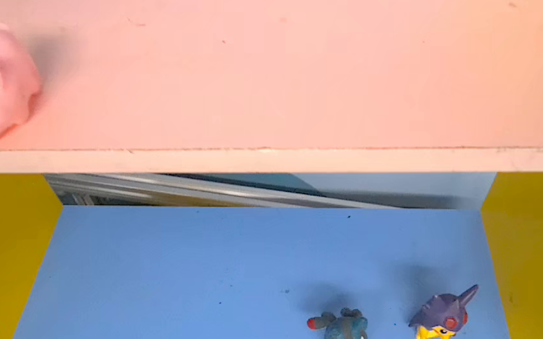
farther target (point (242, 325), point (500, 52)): point (242, 325)
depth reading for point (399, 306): 16.1 in
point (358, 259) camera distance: 17.6 in
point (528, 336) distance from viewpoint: 13.4 in
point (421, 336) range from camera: 14.2 in
